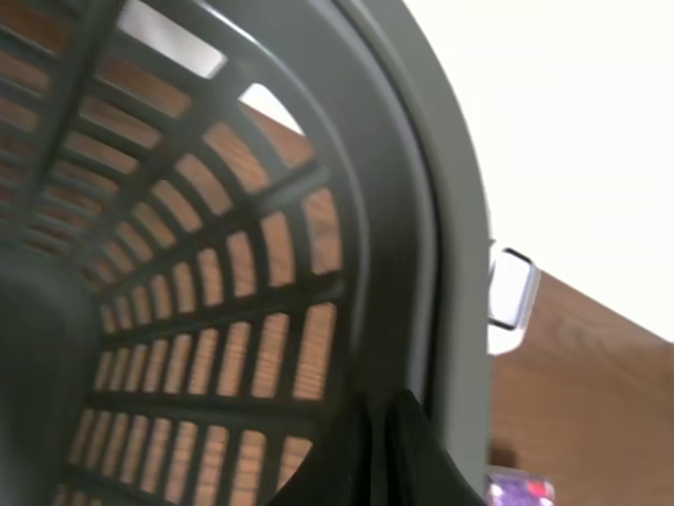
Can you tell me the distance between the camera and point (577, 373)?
70.0cm

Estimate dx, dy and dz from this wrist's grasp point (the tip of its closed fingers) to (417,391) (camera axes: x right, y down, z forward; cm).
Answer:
(1.1, -0.3, 0.5)

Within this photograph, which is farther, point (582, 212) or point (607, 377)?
point (607, 377)

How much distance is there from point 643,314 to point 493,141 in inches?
26.39

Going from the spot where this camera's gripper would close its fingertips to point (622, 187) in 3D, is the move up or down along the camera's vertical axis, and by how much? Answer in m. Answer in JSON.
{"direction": "up", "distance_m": 0.101}

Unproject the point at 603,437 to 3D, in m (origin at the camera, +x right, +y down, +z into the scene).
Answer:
(0.435, 0.302, 0.706)

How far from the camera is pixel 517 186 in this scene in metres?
0.469

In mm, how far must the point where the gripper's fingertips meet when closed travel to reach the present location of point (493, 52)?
299

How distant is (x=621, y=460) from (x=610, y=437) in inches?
2.08

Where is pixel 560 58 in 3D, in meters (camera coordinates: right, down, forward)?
(0.159, -0.138, 0.309)

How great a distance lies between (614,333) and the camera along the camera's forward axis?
82.3 cm

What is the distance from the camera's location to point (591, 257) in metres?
0.623

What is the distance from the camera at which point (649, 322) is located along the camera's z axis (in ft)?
2.898

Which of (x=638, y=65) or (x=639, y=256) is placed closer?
(x=638, y=65)

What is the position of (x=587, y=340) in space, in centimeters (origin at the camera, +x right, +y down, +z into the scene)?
(43.0, 15.1, 74.6)

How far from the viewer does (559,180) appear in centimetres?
44.6

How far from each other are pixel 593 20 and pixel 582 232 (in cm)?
33.1

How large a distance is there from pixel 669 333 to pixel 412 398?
1.118 meters

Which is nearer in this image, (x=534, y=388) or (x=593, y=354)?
(x=534, y=388)

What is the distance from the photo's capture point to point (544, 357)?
25.45 inches

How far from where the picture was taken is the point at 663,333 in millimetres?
942

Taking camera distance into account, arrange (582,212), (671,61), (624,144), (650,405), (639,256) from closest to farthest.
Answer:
(671,61) → (624,144) → (582,212) → (639,256) → (650,405)

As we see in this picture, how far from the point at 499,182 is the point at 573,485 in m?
0.467

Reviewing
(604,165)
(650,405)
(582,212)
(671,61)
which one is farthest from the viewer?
(650,405)

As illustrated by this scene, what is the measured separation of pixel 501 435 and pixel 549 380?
5.96 inches

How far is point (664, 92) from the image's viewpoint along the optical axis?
320 millimetres
